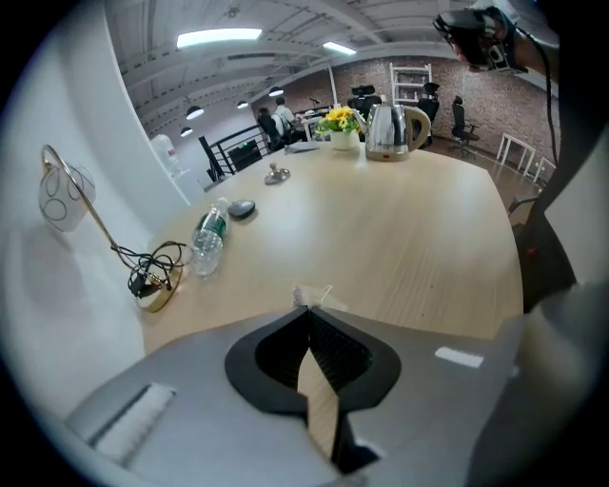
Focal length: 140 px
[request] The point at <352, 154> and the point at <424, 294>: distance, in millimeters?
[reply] Approx. 526mm
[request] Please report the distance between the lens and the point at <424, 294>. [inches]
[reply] Approx. 5.6in
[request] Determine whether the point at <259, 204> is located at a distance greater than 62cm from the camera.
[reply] No
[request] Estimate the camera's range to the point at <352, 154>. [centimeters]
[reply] Approx. 48.7cm
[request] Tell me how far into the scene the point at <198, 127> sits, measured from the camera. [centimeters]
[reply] Approx. 324.8cm
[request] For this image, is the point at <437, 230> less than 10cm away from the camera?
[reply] No
